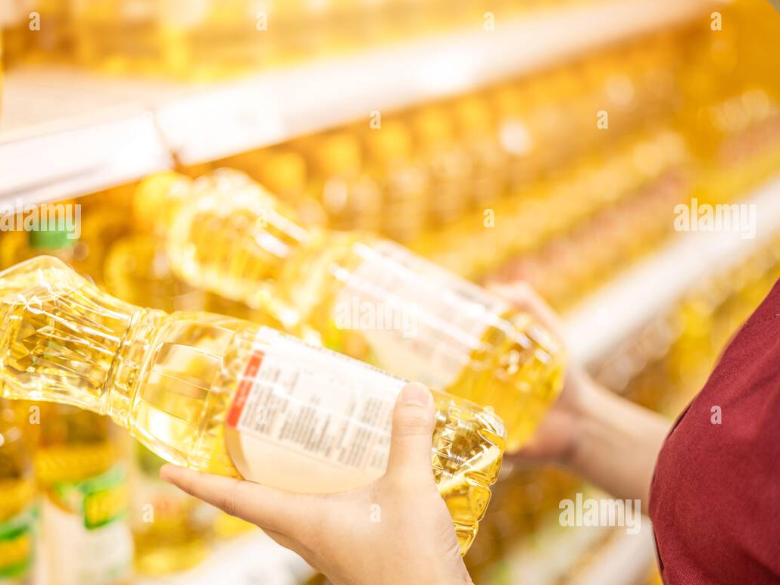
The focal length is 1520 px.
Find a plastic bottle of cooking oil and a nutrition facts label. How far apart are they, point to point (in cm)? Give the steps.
Plastic bottle of cooking oil: pixel (203, 384), depth ≈ 70.8 cm
Nutrition facts label: pixel (308, 417), depth ≈ 66.9 cm
Difference in the image plane ≈ 5.3 cm
Depth difference = 70.8 - 66.9 = 3.9 cm
Total distance = √(difference in the image plane² + depth difference²) = √(5.3² + 3.9²) = 6.6 cm
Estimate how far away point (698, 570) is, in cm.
69.7
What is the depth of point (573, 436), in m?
0.92
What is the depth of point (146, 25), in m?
0.89
